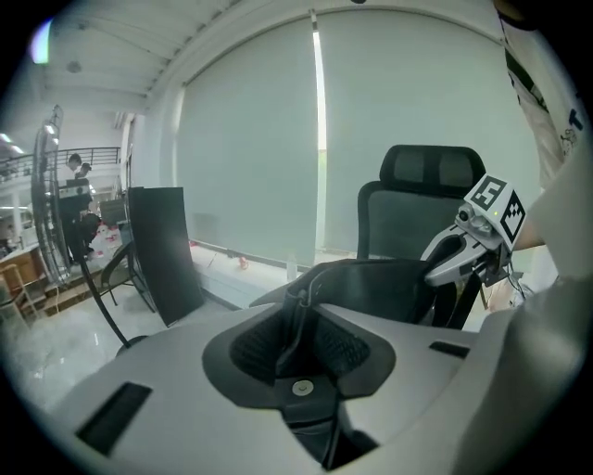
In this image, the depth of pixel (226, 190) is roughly 43 inches.
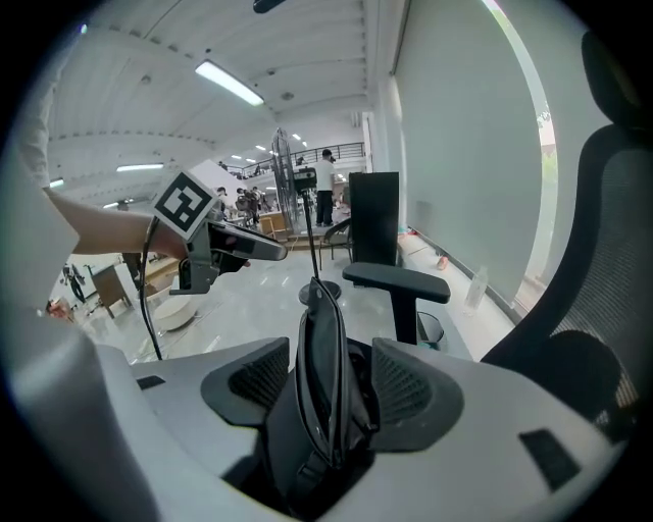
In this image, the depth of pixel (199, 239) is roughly 7 inches.
